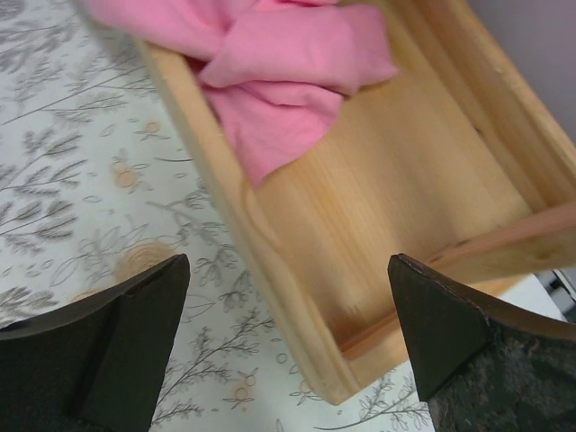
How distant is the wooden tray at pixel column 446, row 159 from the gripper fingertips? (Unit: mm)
194 millimetres
